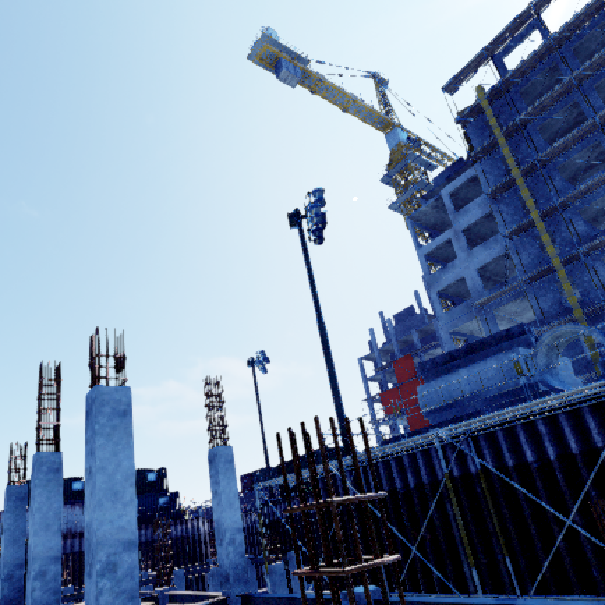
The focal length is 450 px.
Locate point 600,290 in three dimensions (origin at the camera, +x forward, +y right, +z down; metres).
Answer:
(32.15, 20.00, -0.54)

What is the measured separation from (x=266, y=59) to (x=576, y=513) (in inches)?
2189

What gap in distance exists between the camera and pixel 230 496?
12723 millimetres

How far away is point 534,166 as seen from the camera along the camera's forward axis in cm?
3655

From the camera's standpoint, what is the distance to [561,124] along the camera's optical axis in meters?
39.0

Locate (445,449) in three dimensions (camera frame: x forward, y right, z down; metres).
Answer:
(12.47, 3.98, 4.19)

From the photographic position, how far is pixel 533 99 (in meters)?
41.6

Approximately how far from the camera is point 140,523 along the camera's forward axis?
34902 millimetres

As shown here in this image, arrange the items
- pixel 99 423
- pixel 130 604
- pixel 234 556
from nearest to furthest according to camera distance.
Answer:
pixel 130 604, pixel 99 423, pixel 234 556

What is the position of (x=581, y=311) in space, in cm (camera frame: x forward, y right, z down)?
(3044, 1793, 82)

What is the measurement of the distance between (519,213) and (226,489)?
111 ft

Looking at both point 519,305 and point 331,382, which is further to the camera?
point 519,305

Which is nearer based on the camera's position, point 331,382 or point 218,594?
point 218,594

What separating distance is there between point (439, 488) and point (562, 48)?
126 ft

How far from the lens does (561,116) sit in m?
38.1

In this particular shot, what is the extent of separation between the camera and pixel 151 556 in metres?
32.0

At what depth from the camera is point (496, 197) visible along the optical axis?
39.1 meters

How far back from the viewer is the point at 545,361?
39.1 ft

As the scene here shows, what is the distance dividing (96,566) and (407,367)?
219 feet

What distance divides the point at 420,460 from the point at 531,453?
3113 mm

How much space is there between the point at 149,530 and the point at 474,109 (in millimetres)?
44177

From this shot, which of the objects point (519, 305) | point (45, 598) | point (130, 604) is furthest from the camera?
point (519, 305)

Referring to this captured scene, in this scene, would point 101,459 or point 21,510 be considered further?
point 21,510
